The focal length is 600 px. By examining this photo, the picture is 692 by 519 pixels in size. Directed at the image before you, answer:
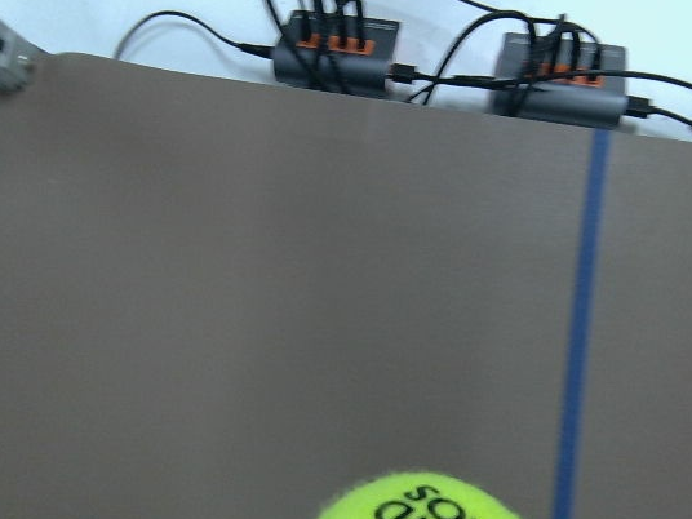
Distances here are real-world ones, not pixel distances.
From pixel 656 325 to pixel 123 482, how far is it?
30.9cm

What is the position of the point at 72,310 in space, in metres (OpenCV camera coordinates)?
(-0.164, 0.031, 0.365)

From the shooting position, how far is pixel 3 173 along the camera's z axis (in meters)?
0.389

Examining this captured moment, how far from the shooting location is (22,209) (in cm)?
38.2

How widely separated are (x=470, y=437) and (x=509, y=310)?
7.3cm

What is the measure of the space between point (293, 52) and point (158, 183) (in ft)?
0.467

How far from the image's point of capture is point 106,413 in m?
0.349

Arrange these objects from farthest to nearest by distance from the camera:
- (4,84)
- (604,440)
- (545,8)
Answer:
(545,8), (4,84), (604,440)

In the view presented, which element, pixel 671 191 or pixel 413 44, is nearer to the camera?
pixel 671 191

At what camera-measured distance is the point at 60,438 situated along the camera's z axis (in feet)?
1.148

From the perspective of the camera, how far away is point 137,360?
1.158 ft

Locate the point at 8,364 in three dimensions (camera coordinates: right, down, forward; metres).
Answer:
(-0.202, 0.063, 0.363)

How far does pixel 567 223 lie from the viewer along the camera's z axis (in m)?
0.335

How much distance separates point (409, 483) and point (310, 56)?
1.217 ft

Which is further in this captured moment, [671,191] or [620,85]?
[620,85]

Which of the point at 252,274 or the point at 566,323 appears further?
the point at 252,274

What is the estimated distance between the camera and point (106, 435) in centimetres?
34.7

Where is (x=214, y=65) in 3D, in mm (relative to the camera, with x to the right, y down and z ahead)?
(-108, -161, 499)

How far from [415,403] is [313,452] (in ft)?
0.206

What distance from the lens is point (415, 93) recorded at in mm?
440

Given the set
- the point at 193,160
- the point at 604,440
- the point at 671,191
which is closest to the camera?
the point at 604,440

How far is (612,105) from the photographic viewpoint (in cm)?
39.3

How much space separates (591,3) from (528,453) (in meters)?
0.360
